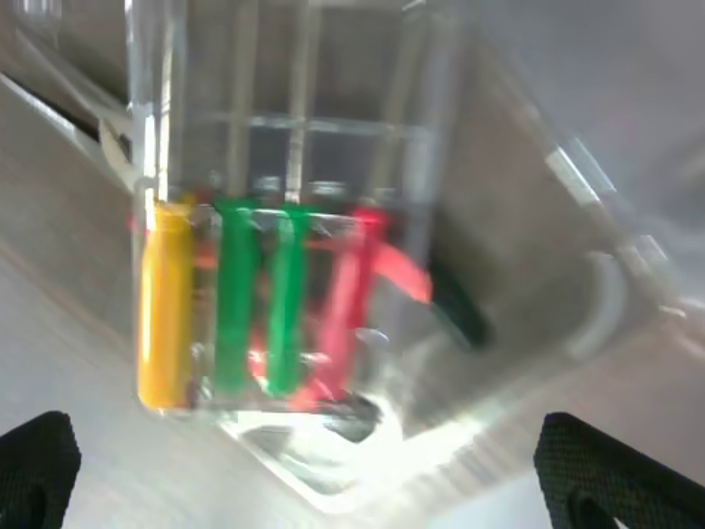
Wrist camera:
camera depth of pixel (376, 498)	8.2 inches
which nearer pixel (582, 163) vs pixel (688, 468)	Pixel (582, 163)
depth reading for pixel (545, 219)	5.9 inches
sensor-to-pixel (536, 81) distance	5.3 inches
distance from pixel (536, 81) to pixel (545, 219)	1.6 inches
